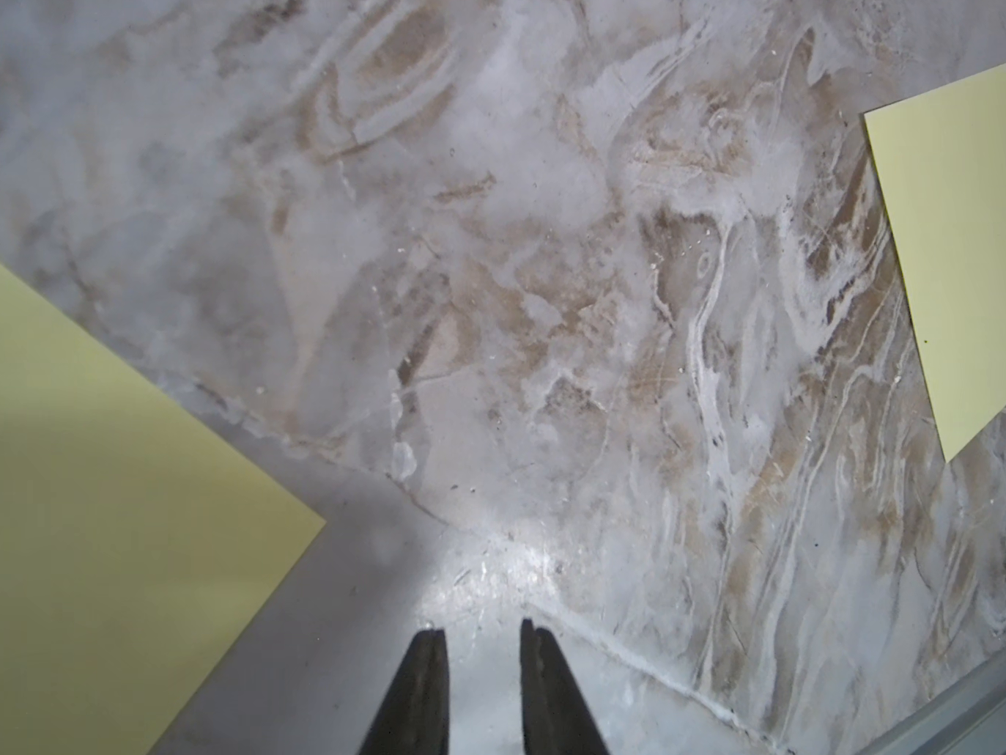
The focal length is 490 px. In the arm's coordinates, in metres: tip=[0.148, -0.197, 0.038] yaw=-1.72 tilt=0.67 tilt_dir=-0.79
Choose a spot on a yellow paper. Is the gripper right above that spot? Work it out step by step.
Yellow paper: pixel (44, 547)
Where the gripper would land: (437, 589)
Gap right in the picture ≈ -0.078 m
Gap up in the picture ≈ 0.019 m
Picture right, in the arm's axes = (cos(yaw), sin(yaw)) = (cos(-1.72), sin(-1.72)) = (-0.149, -0.989)
Picture up, in the arm's axes = (-sin(yaw), cos(yaw)) = (0.989, -0.149)
Move = gap right × picture right + gap up × picture up = -0.078 × (-0.149, -0.989) + 0.019 × (0.989, -0.149) = (0.030, 0.074) m
New position = tip + move = (0.148, -0.197) + (0.030, 0.074) = (0.178, -0.123) m
Length of the move = √(0.030² + 0.074²) = 0.080 m
Lined up (within 0.02 m)? 0.080 ≥ 0.02, so no
